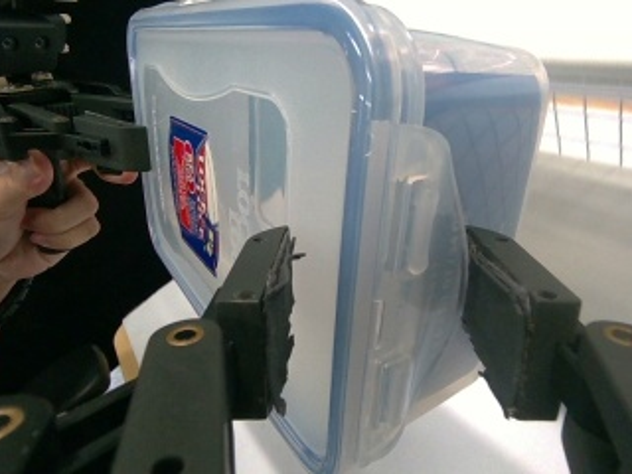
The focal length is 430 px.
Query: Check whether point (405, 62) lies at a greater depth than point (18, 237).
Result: nope
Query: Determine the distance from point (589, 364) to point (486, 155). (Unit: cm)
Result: Around 5.6 cm.
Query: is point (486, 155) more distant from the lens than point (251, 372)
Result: yep
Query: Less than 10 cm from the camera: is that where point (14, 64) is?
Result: nope
